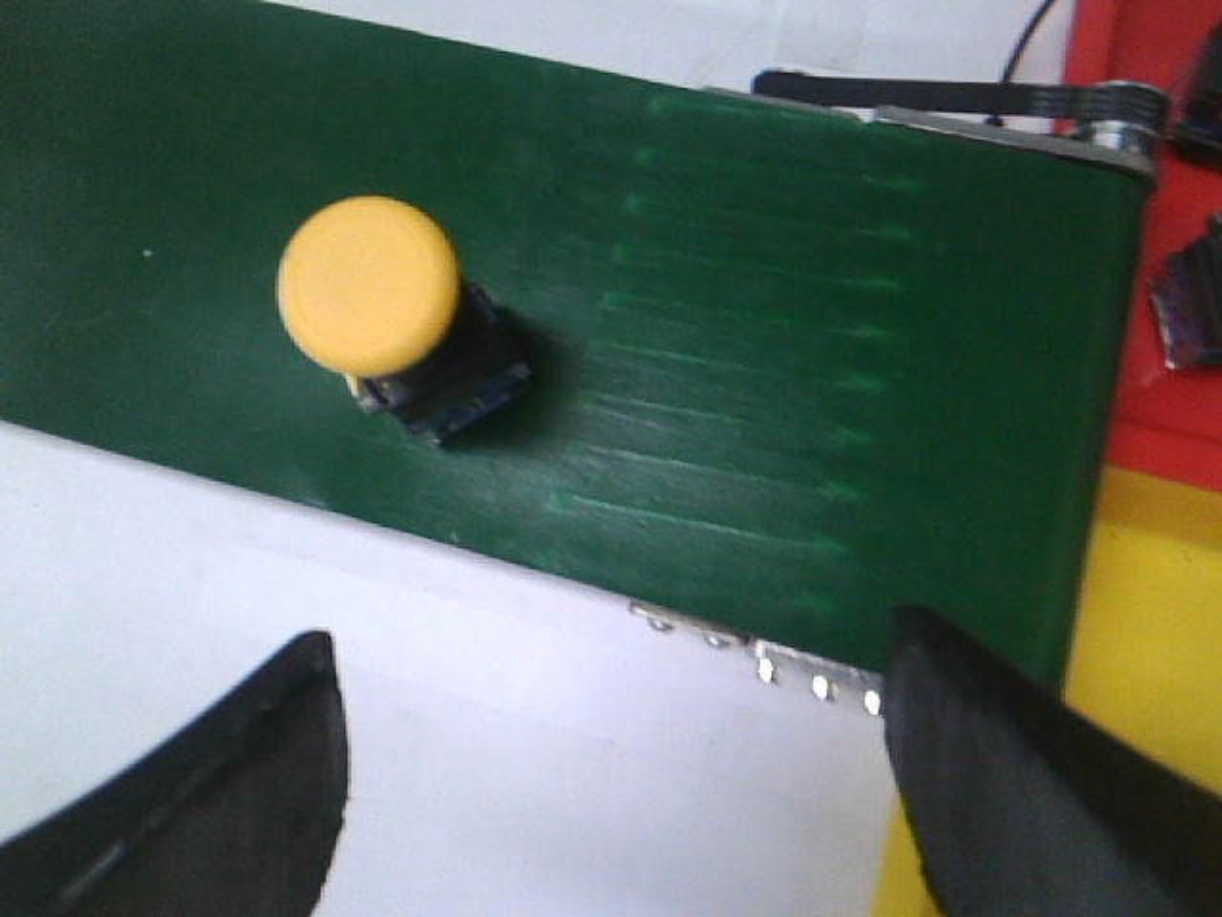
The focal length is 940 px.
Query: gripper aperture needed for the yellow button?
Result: 4.1 centimetres.
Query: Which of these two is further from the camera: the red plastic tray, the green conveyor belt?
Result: The red plastic tray.
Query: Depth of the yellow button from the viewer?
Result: 21.0 centimetres.
